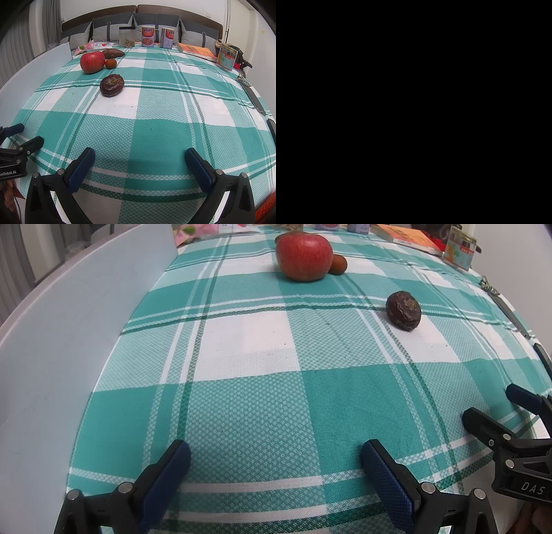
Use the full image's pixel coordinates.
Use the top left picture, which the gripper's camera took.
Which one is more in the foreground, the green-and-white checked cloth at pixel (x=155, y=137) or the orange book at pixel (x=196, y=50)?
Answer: Closer: the green-and-white checked cloth
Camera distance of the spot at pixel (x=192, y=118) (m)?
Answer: The spot at pixel (x=192, y=118) sits about 0.142 meters away.
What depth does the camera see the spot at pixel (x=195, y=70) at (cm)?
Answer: The camera is 26.7 centimeters from the spot at pixel (x=195, y=70).
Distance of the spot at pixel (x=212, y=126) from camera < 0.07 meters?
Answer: Nope
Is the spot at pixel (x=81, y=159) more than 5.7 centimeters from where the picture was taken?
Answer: Yep
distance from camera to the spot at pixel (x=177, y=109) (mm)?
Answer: That's 154 millimeters.
